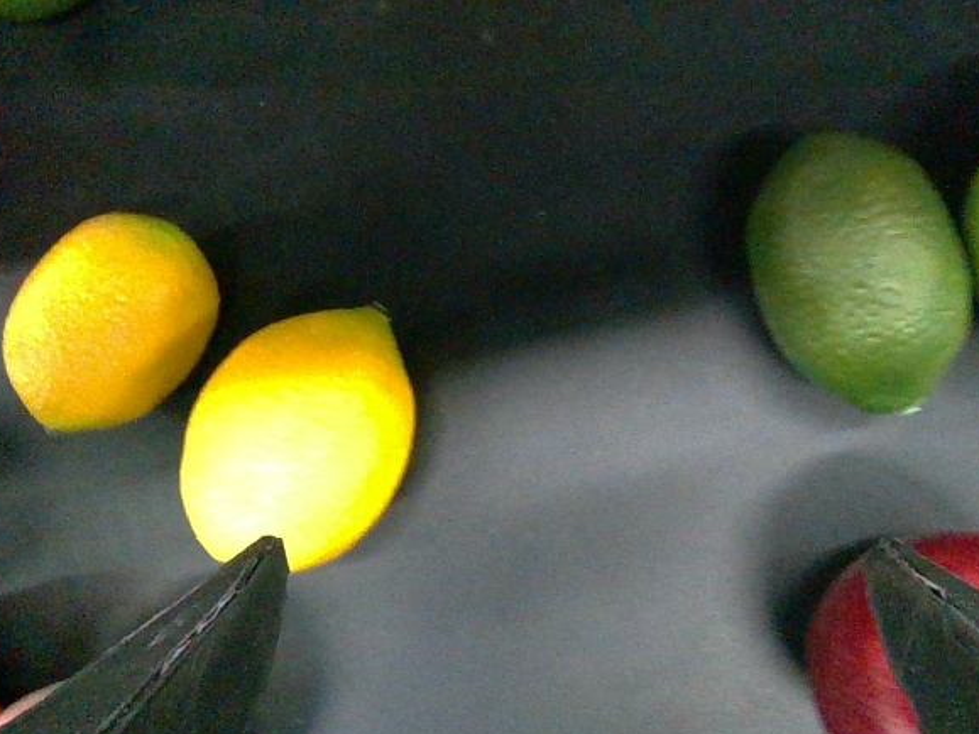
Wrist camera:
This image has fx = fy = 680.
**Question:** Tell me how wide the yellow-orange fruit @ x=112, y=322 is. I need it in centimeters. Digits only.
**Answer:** 7.3

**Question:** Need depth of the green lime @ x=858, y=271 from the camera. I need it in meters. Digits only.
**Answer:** 0.182

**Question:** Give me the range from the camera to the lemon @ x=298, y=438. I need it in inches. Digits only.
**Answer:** 7.3

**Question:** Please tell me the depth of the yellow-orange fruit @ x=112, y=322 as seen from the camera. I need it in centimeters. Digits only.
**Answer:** 20.3

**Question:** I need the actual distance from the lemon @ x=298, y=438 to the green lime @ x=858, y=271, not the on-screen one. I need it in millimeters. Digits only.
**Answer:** 160

